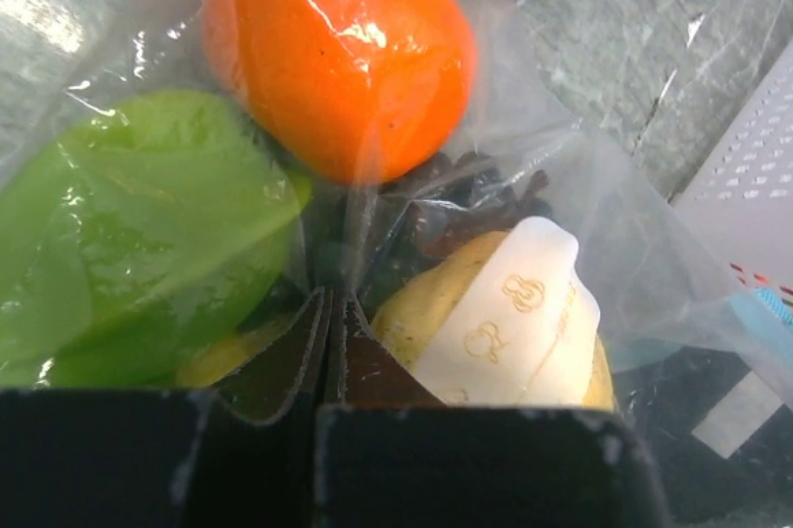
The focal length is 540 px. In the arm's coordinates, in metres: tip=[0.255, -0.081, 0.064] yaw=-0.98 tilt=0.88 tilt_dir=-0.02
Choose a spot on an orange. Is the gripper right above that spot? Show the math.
Orange: at (339, 38)
Going straight down, the gripper lands at: (257, 261)
Error right in the image ≈ -0.009 m (as if seen from straight overhead; perspective puts the point's pixel right of the landing spot)
Error up in the image ≈ 0.067 m
Image right, in the arm's axes = (cos(yaw), sin(yaw)) = (cos(-0.98), sin(-0.98)) = (0.557, -0.830)
Image up, in the arm's axes = (-sin(yaw), cos(yaw)) = (0.830, 0.557)
Move = error right × image right + error up × image up = -0.009 × (0.557, -0.830) + 0.067 × (0.830, 0.557) = (0.051, 0.045) m
New position = tip + move = (0.255, -0.081) + (0.051, 0.045) = (0.306, -0.036) m
Length of the move = √(0.051² + 0.045²) = 0.068 m
Lined up (within 0.02 m)? 0.068 ≥ 0.02, so no
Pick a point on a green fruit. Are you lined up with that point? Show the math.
Green fruit: at (138, 237)
Going straight down, the gripper lands at: (257, 261)
Error right in the image ≈ -0.051 m
Error up in the image ≈ 0.023 m
Image right, in the arm's axes = (cos(yaw), sin(yaw)) = (cos(-0.98), sin(-0.98)) = (0.557, -0.830)
Image up, in the arm's axes = (-sin(yaw), cos(yaw)) = (0.830, 0.557)
Move = error right × image right + error up × image up = -0.051 × (0.557, -0.830) + 0.023 × (0.830, 0.557) = (-0.009, 0.055) m
New position = tip + move = (0.255, -0.081) + (-0.009, 0.055) = (0.246, -0.026) m
Length of the move = √((-0.009)² + 0.055²) = 0.056 m
Lined up (within 0.02 m)? 0.056 ≥ 0.02, so no
